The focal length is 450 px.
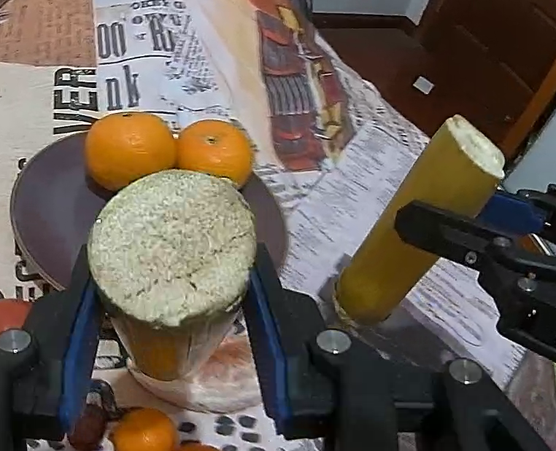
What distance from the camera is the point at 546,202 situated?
0.620 ft

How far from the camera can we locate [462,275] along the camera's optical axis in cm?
38.6

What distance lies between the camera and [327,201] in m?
0.39

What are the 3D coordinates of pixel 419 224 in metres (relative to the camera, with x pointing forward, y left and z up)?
(0.178, -0.058, -0.001)

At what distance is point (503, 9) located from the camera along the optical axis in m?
1.69

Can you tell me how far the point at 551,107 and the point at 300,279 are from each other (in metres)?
1.22

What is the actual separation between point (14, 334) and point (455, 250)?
148mm

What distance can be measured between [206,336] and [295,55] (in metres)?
0.45

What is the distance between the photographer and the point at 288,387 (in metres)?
0.08

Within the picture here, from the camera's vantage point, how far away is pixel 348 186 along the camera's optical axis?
1.331 feet

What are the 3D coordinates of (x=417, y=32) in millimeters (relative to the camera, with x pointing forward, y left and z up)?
(2130, -778, 961)

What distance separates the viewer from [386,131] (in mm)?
474

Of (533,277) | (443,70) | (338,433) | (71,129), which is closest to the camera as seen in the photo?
(338,433)

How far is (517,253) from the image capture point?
0.15m

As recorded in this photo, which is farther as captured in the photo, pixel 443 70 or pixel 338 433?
pixel 443 70

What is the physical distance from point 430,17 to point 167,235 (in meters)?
2.34

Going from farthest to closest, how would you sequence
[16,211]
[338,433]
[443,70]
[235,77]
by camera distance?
1. [443,70]
2. [235,77]
3. [16,211]
4. [338,433]

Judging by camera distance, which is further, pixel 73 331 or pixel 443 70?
pixel 443 70

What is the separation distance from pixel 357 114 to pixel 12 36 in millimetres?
378

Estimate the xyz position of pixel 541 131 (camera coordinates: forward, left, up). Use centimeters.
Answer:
(121.7, -84.5, 24.1)

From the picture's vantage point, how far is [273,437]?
0.25m

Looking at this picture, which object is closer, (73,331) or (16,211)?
(73,331)

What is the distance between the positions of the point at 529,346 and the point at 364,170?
315mm
